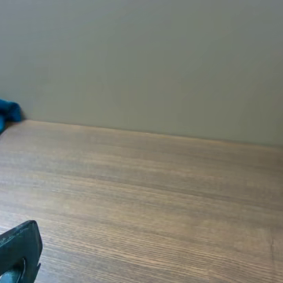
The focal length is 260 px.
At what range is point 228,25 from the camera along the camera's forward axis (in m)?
0.489

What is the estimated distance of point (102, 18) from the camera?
1.842 feet

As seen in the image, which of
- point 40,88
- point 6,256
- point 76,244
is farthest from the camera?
point 40,88

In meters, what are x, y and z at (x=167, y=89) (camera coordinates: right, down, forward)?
(0.061, -0.122, 0.593)

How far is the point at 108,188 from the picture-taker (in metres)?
0.447

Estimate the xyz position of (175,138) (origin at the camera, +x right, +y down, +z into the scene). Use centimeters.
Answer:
(8.6, -0.7, 62.5)

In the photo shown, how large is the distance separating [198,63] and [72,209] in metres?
0.383

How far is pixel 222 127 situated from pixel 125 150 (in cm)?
23.6

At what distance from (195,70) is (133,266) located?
1.353 feet

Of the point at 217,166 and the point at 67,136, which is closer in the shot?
the point at 217,166

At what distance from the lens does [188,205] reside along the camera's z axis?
1.308 feet

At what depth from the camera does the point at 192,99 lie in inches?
23.02

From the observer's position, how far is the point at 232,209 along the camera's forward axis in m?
0.384

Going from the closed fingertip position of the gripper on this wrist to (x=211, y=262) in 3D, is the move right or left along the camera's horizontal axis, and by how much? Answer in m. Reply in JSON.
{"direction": "right", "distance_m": 0.075}

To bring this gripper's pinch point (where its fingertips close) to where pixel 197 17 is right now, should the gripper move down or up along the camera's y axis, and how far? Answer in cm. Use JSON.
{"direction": "up", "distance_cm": 28.3}

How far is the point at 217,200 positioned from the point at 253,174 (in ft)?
0.387

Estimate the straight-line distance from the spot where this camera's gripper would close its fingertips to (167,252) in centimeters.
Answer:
24.8

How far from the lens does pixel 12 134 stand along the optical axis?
2.183ft

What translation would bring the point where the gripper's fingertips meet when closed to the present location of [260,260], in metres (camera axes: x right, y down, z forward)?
(0.136, 0.112, 0.204)

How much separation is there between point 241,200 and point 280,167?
0.156 m

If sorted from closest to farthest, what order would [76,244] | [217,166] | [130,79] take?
[76,244]
[217,166]
[130,79]

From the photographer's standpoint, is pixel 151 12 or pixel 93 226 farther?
pixel 151 12

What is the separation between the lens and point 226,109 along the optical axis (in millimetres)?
572

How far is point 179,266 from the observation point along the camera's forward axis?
300 mm

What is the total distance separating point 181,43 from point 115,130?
0.274m

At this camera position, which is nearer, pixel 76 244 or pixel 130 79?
pixel 76 244

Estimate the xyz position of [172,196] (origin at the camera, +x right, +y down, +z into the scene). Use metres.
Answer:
(0.052, 0.092, 0.419)
